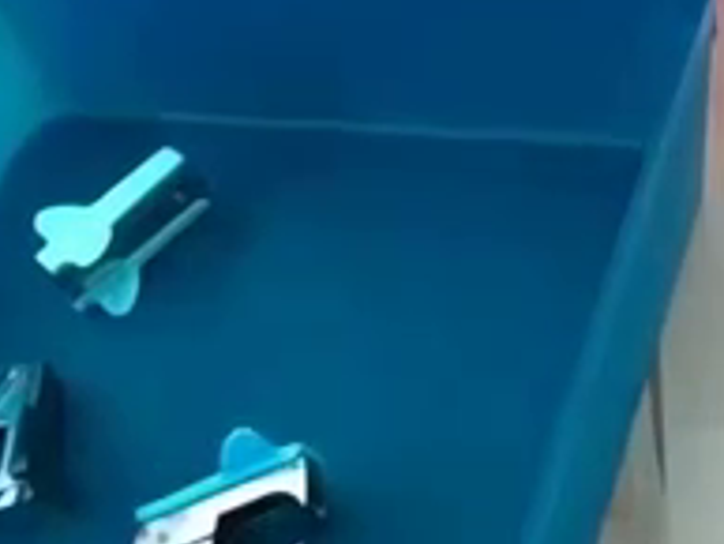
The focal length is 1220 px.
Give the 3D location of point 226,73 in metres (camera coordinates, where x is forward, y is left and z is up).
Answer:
(0.381, 0.042, 0.060)

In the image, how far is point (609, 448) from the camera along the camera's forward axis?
266mm

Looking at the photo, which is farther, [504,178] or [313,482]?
[504,178]

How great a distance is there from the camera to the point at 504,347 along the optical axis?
31.8 cm

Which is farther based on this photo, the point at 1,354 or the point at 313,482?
the point at 1,354

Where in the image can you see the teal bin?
[587,283]

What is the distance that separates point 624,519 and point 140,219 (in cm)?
16.9

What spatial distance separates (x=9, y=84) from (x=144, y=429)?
0.146m

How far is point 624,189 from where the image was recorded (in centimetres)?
33.4

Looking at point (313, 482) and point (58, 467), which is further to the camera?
point (58, 467)

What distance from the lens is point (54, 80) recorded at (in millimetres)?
419

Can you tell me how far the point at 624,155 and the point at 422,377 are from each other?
83mm

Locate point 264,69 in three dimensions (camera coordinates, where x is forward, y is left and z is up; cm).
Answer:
(37.3, 3.0, 6.0)

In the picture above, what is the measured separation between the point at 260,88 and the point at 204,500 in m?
0.141

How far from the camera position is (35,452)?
1.072ft

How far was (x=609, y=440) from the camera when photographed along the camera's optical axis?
10.39 inches

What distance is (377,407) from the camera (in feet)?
1.049

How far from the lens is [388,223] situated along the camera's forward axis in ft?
1.162
